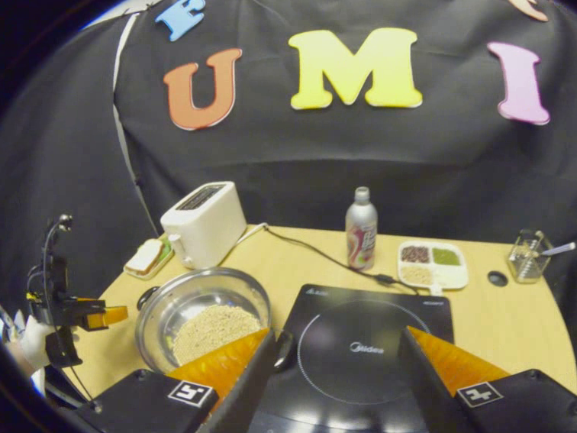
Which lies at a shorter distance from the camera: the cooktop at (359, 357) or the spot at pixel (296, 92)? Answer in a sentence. The nearer to the camera, of the cooktop at (359, 357) and the spot at pixel (296, 92), is the cooktop at (359, 357).
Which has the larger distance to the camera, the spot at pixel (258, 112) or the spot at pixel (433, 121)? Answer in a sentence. Between the spot at pixel (258, 112) and the spot at pixel (433, 121), the greater distance from the camera belongs to the spot at pixel (258, 112).
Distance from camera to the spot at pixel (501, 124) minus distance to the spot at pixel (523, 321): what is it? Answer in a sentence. The camera's distance to the spot at pixel (501, 124) is greater than its distance to the spot at pixel (523, 321) by 6.8 inches.
